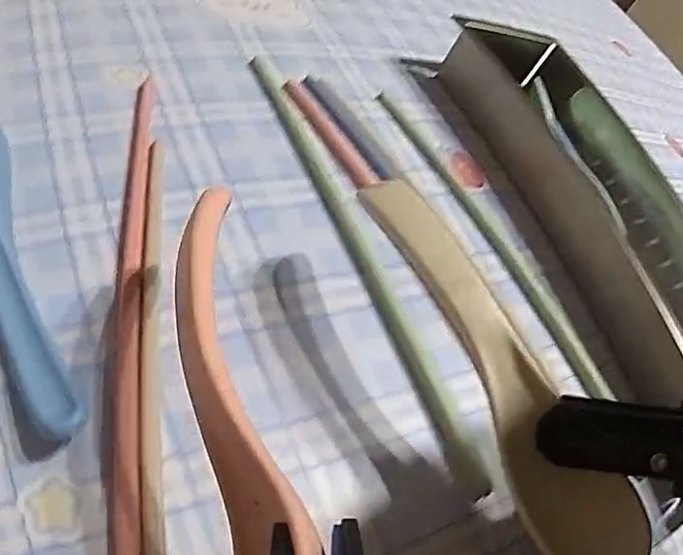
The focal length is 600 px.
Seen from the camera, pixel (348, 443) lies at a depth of 19.0 cm.
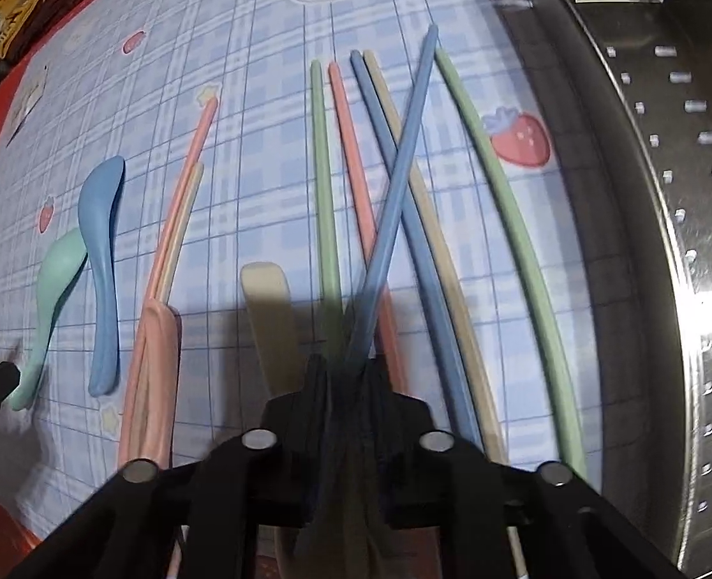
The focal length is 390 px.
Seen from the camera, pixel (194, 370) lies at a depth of 16.2 cm.
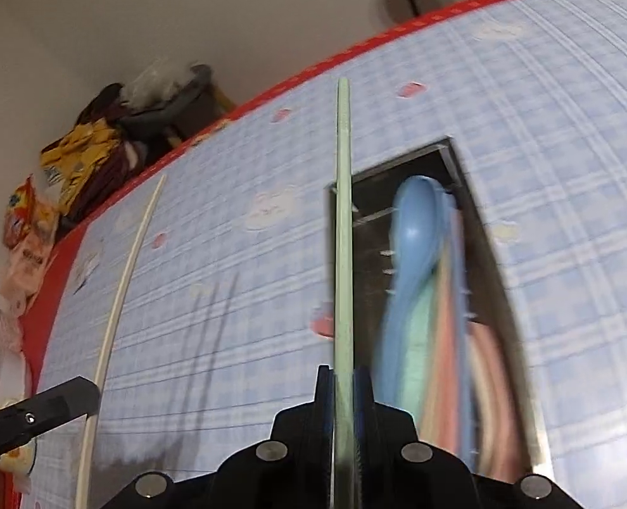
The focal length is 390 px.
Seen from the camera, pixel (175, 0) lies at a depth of 100.1 cm.
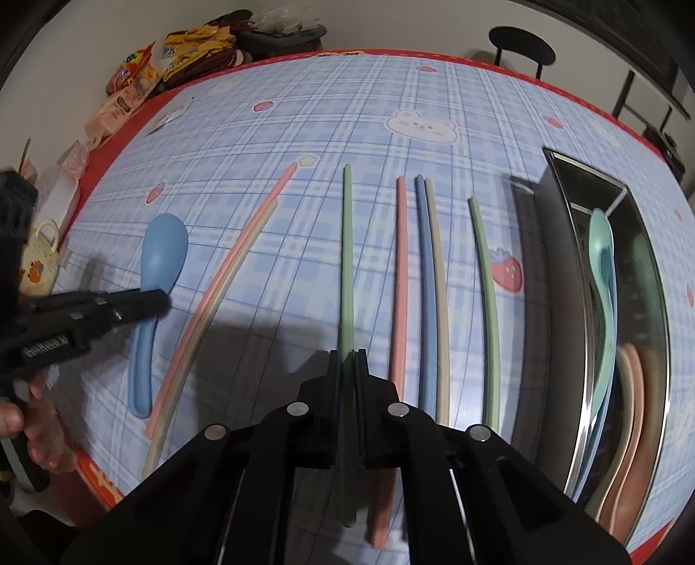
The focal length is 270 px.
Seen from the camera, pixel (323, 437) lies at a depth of 6.8 cm.
